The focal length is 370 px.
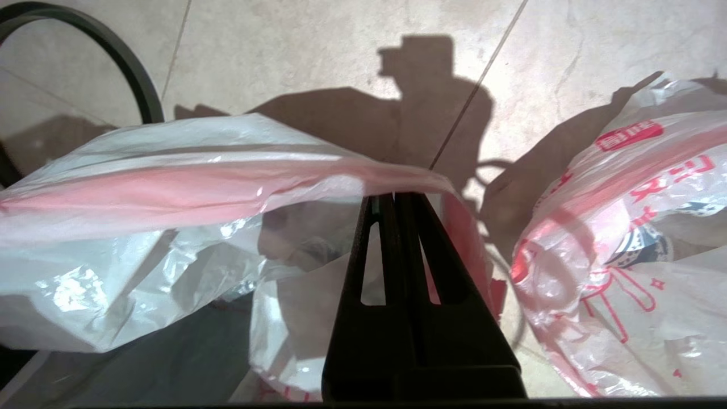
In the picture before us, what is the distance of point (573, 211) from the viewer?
25.0 cm

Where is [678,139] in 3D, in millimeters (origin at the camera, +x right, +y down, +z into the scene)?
(205, -43, 238)

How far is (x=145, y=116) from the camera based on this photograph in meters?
0.388

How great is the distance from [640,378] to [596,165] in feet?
0.474

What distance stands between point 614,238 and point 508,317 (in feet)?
0.711

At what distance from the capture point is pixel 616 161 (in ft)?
0.829

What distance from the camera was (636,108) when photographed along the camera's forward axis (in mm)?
285

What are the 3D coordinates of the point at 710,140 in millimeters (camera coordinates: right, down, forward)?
(214, -40, 225)

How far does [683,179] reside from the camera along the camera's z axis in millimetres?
226

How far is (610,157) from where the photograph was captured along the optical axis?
258mm

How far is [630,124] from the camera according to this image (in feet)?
0.895

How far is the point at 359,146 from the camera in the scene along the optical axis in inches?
14.11

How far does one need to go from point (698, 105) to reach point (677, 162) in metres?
0.081

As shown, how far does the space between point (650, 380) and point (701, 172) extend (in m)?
0.136

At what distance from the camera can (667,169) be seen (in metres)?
0.227

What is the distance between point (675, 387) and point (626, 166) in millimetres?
145

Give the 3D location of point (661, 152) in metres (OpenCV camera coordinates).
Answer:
(0.194, -0.034, 0.237)

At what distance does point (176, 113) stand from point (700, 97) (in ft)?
1.507
